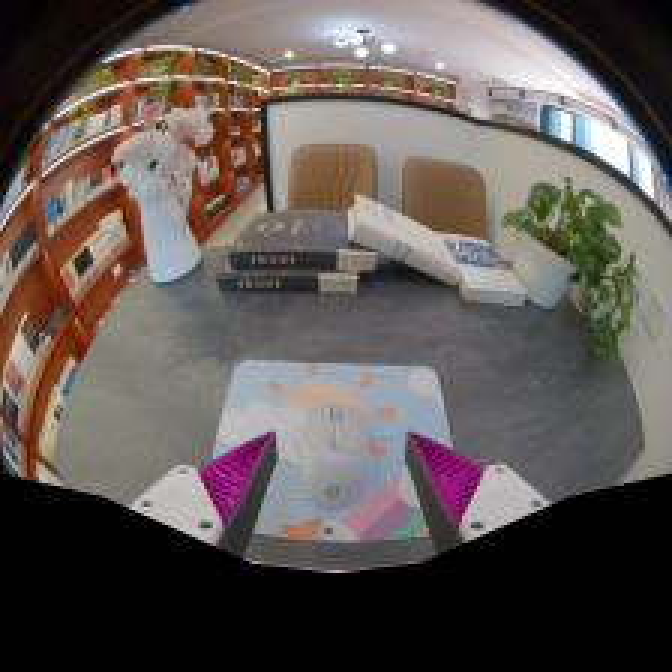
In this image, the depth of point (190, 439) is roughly 9.7 inches.
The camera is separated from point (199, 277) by 17.9 inches.
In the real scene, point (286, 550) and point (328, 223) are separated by 19.3 inches, point to point.
